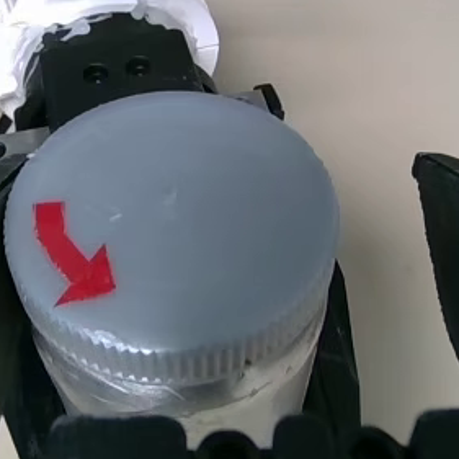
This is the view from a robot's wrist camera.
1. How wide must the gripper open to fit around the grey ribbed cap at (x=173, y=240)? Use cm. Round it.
approximately 5 cm
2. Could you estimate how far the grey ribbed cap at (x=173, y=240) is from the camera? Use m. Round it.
approximately 0.09 m
